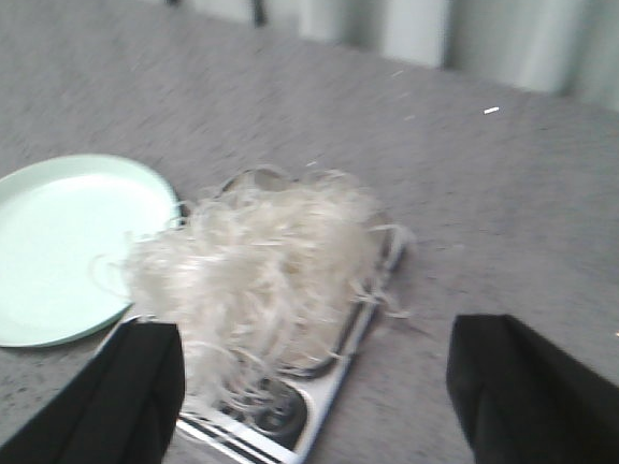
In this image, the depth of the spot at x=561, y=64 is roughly 54.2 cm.
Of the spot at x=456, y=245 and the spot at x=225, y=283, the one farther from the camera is the spot at x=456, y=245.
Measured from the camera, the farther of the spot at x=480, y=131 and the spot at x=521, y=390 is the spot at x=480, y=131.
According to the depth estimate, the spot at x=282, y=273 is 31.0 cm from the camera.
